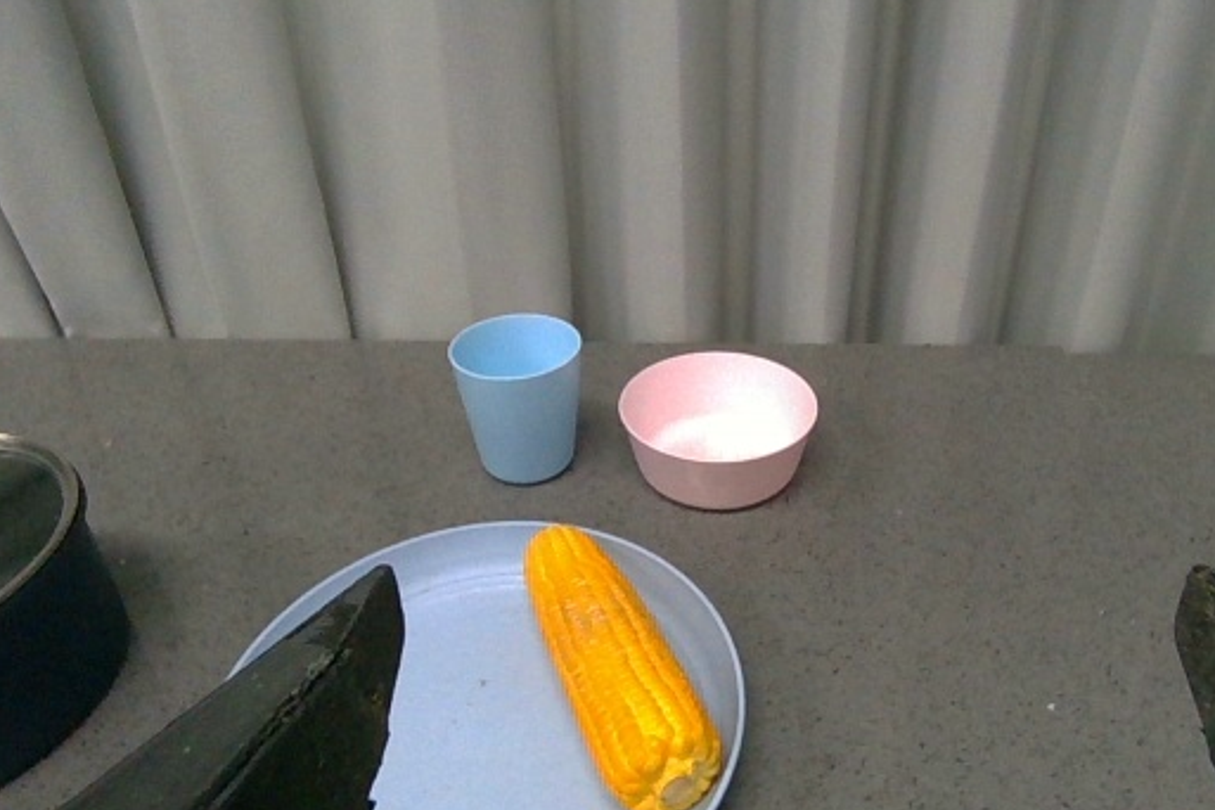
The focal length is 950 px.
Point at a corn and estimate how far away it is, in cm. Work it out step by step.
Position in the image: (619, 669)
Opposite edges: (566, 694), (668, 643)
Span in the image = √((668 − 566)² + (694 − 643)²) = 114 px
True span ≈ 4.7 cm
Depth = focal length × true span ÷ span in the image = 950 × 4.7 ÷ 114 = 39.2 cm
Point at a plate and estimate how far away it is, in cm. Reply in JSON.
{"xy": [460, 770], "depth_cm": 39.7}
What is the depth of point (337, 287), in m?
0.726
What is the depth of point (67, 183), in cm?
66.5
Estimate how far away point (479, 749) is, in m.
0.406
